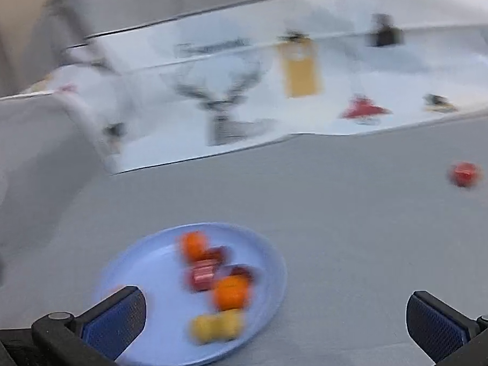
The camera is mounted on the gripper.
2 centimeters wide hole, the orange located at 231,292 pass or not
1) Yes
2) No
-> 2) No
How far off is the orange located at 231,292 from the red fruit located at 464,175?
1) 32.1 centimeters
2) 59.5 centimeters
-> 1) 32.1 centimeters
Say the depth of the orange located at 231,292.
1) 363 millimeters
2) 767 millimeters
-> 1) 363 millimeters
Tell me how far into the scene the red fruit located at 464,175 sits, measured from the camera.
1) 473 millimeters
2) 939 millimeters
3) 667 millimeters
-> 1) 473 millimeters
